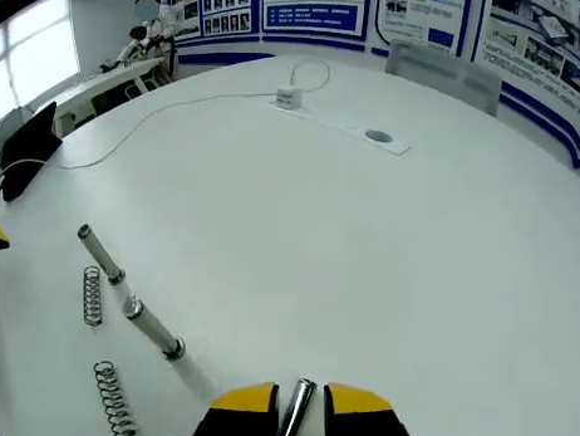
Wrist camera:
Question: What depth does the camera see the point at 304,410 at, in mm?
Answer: 115 mm

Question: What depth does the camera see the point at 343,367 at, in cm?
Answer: 13.7 cm

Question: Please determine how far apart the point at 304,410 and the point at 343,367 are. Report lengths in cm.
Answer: 3.6 cm

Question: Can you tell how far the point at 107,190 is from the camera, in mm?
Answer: 280 mm

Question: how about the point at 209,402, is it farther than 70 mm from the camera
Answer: yes

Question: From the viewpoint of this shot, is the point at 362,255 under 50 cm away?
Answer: yes

